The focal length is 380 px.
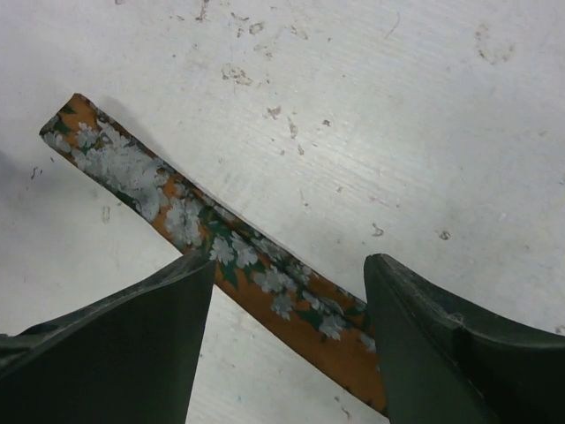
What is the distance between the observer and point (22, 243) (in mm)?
264

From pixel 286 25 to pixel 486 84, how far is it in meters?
0.124

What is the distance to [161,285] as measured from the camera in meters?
0.103

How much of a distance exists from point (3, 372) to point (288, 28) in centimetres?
23.4

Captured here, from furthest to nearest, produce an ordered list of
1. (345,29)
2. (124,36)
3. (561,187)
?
(124,36) → (345,29) → (561,187)

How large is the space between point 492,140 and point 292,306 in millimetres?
146

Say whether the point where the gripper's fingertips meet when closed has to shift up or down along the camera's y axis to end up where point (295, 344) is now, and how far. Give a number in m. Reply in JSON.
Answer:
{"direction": "down", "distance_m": 0.057}

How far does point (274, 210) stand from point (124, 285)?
0.110 meters

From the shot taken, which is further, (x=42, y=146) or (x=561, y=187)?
(x=42, y=146)

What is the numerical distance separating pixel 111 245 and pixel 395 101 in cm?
19.9

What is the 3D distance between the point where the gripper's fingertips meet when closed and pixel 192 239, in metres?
0.095

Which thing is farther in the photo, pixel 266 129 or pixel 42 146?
pixel 42 146

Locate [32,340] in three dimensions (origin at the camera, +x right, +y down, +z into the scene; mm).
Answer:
(-40, 21, 62)

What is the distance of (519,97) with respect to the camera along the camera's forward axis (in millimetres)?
209

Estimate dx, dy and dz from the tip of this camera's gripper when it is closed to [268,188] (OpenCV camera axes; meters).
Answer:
(-0.010, -0.032, 0.084)

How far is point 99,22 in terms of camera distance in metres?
0.262

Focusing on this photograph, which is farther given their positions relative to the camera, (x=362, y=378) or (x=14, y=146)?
(x=14, y=146)

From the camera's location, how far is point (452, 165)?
21.4cm

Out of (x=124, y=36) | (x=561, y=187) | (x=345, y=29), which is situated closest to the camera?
(x=561, y=187)

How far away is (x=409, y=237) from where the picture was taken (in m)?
0.216

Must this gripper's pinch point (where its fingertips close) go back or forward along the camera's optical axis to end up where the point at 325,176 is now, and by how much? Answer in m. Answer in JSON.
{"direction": "forward", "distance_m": 0.078}

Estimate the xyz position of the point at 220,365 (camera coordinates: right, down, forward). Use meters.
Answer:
(-0.037, 0.093, 0.233)

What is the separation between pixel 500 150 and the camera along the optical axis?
0.687 ft

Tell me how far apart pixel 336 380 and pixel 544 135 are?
7.01 inches

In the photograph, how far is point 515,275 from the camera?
20.4 cm

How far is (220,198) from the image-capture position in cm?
23.9

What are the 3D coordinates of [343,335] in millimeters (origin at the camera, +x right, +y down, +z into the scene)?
(34, 67, 208)
